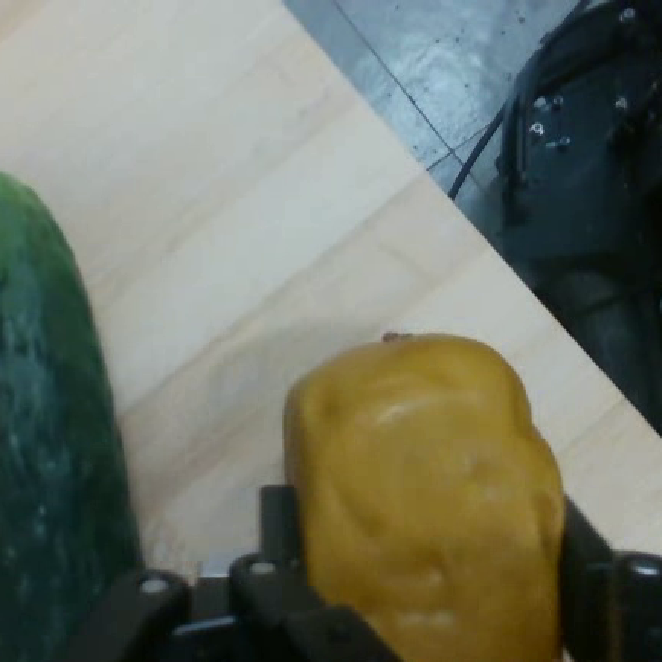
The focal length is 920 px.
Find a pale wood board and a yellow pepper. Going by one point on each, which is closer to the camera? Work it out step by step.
Pale wood board: pixel (229, 183), depth: about 22.9 cm
Yellow pepper: pixel (426, 505), depth: about 16.3 cm
Comparison: 16.3 < 22.9
Closer: yellow pepper
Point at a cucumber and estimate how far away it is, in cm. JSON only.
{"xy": [22, 443], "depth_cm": 18.6}
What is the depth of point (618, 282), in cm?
63.5
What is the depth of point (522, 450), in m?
0.167
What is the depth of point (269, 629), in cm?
11.9
